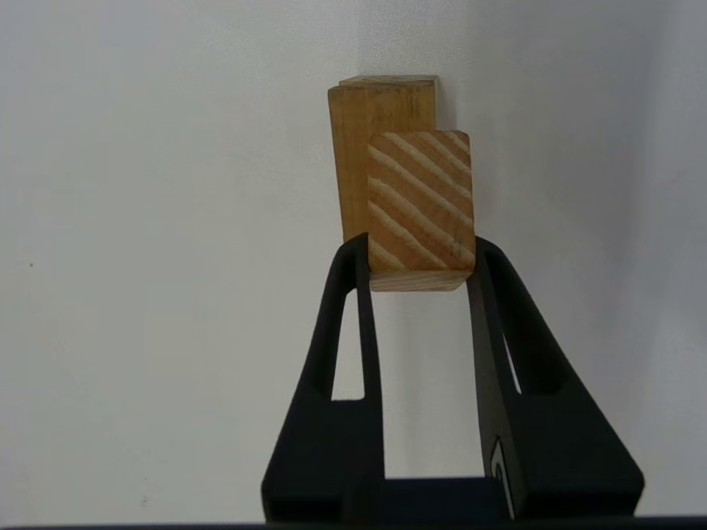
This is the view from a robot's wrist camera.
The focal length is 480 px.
The range from the camera to point (132, 274) is 22.9 cm.
The range from the camera to the triangular block located at (421, 210) is 10.7 cm.
The range from the camera to point (619, 259) is 17.5 cm.
The range from the camera to point (21, 145) is 21.1 cm.
The range from the camera to point (412, 190) is 10.8 cm.
